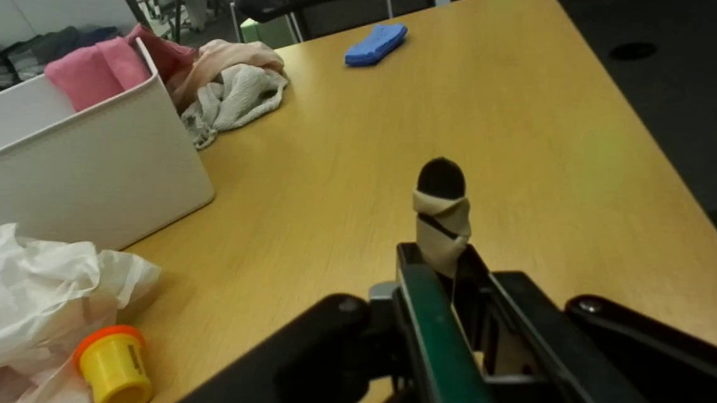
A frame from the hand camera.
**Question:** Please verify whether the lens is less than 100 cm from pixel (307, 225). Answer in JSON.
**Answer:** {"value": true}

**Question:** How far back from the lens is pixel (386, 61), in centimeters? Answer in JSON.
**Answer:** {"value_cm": 75.8}

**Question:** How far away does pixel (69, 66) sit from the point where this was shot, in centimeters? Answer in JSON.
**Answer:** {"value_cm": 63.8}

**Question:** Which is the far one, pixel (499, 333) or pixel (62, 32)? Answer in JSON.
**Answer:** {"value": "pixel (62, 32)"}

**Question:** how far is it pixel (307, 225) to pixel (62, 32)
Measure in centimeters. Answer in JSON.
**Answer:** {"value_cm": 404.8}

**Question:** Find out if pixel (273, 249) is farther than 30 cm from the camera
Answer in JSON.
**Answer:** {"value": true}

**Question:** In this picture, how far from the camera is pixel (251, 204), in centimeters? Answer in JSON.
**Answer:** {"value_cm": 53.3}

